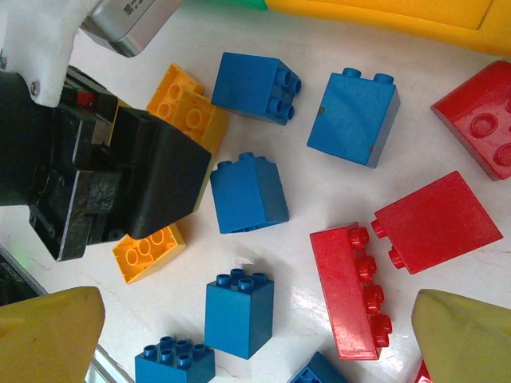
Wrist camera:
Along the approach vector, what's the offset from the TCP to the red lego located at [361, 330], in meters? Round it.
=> 0.03m
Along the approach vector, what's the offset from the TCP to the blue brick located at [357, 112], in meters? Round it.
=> 0.08m
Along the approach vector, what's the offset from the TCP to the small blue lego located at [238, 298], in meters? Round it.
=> 0.06m
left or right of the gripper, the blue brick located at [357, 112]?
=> right
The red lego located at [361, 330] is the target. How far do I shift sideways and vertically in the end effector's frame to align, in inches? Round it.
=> right 2in and down 2in
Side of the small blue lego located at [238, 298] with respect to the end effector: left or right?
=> left
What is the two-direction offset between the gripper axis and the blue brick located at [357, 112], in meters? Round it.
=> right 0.05m and up 0.04m
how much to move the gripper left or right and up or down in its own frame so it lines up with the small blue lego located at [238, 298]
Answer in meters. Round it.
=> left 0.01m and down 0.06m
